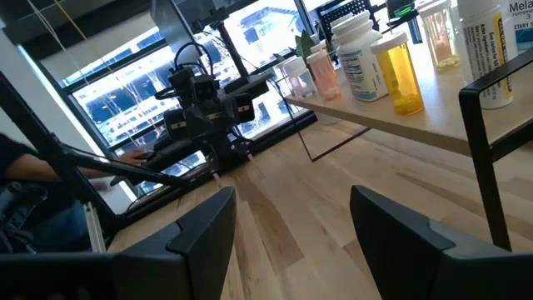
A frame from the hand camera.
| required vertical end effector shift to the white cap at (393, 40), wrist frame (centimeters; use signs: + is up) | +6.2 |
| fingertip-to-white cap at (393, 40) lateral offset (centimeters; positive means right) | +7.9 |
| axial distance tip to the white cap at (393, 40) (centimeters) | 11.8 |
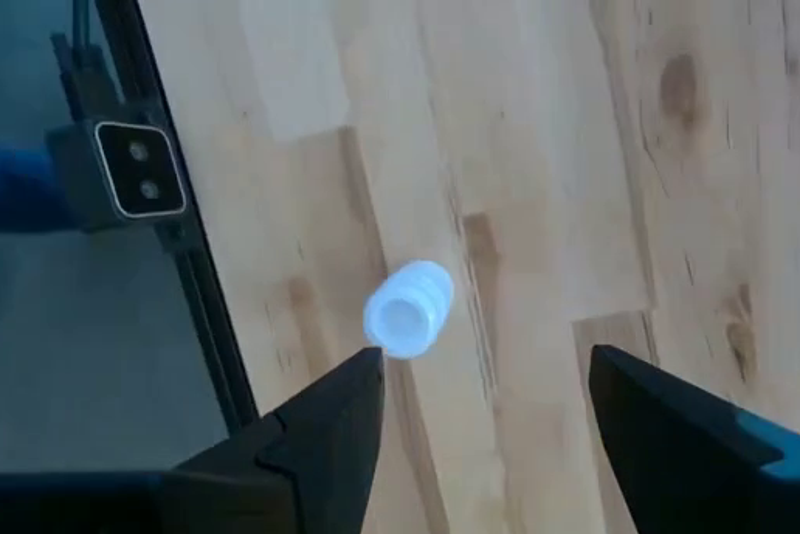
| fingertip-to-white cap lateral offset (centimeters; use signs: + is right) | -2.6 |
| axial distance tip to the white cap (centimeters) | 8.7 |
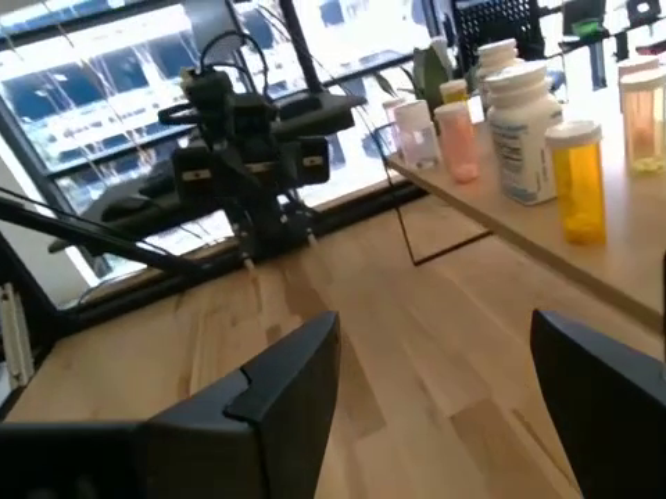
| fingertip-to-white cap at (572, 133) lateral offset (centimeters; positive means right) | +7.1 |
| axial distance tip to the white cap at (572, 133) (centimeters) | 12.5 |
